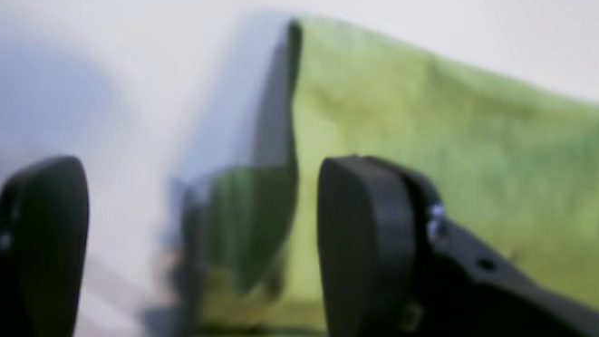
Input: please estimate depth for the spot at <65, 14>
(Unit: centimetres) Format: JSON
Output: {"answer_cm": 15.9}
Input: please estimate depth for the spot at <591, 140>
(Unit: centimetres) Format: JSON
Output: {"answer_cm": 17.9}
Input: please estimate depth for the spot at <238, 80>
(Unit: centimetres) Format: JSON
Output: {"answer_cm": 16.7}
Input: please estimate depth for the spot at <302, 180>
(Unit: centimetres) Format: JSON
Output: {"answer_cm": 16.6}
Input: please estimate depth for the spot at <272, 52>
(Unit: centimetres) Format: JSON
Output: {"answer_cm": 16.7}
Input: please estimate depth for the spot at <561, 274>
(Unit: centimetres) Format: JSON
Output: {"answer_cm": 17.5}
